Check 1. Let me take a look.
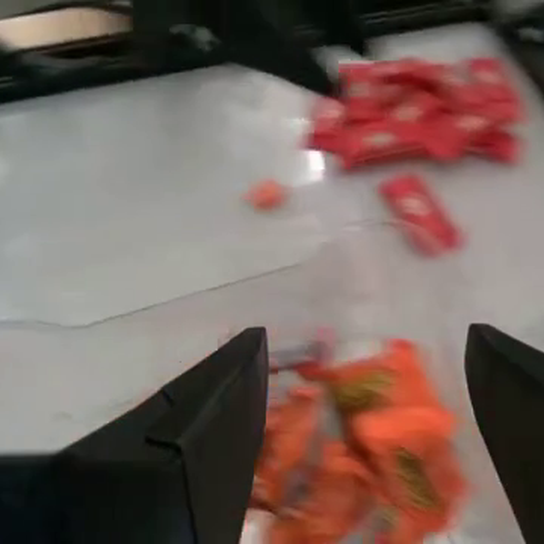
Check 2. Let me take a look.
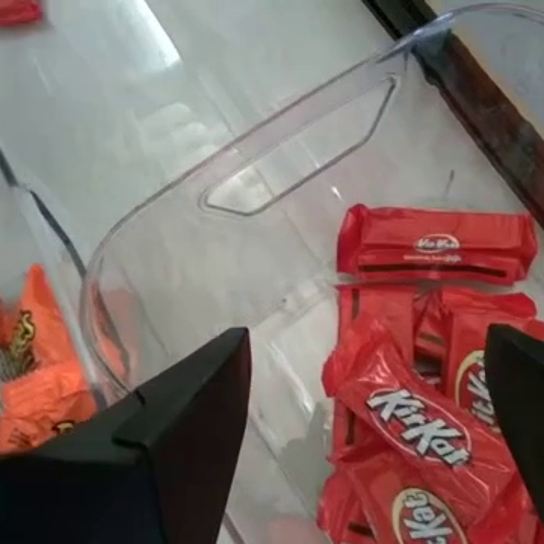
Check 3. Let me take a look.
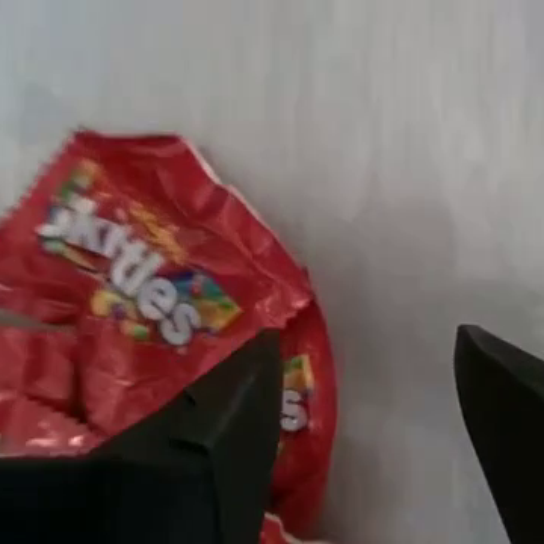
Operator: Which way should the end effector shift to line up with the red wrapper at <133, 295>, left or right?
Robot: left
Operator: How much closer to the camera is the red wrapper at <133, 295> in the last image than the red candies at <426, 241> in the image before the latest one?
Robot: 79 mm
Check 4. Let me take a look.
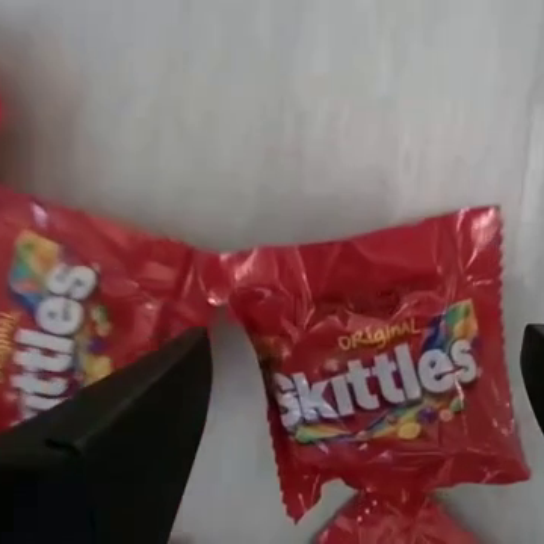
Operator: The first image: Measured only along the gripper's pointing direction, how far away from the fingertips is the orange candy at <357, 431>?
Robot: 127 mm
